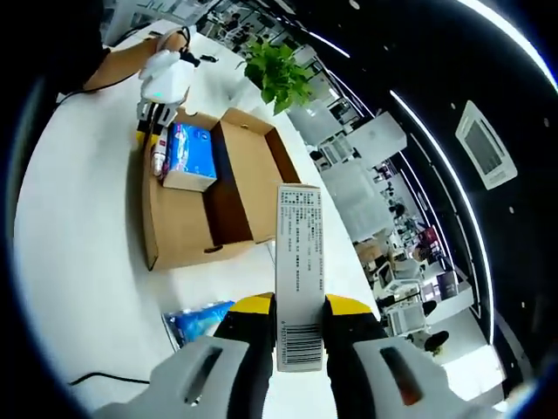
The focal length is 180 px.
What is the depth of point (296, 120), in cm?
170.8
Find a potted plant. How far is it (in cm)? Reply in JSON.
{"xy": [272, 69], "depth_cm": 51.9}
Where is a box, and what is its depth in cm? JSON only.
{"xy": [188, 169], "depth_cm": 27.9}
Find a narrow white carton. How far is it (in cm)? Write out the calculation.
Location: (299, 242)
Opposite edges: (275, 278), (323, 278)
Size in the image = 323 - 275 = 48 px
Actual size: about 2.6 cm
Depth = focal length * actual size / size in the image = 180 * 2.6 / 48 = 9.8 cm
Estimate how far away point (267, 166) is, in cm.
41.9
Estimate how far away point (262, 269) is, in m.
0.388
